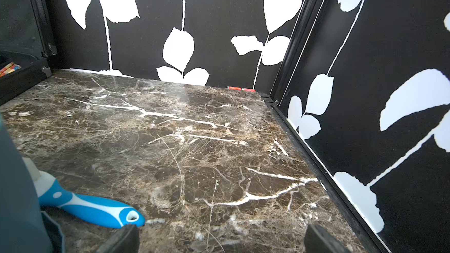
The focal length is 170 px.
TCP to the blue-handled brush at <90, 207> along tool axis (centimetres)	6
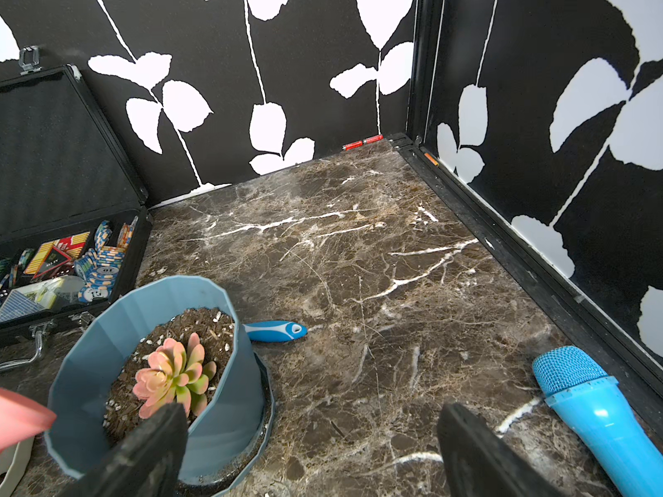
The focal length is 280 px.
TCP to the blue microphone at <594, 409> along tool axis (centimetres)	8
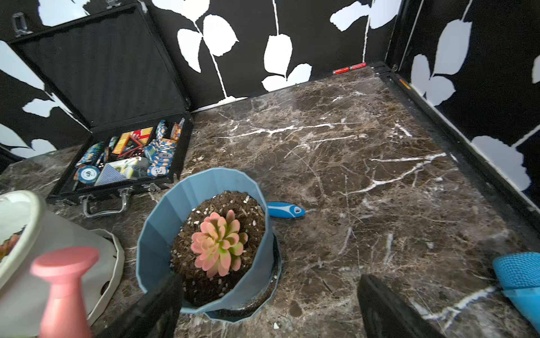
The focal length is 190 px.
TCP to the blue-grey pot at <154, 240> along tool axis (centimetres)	9
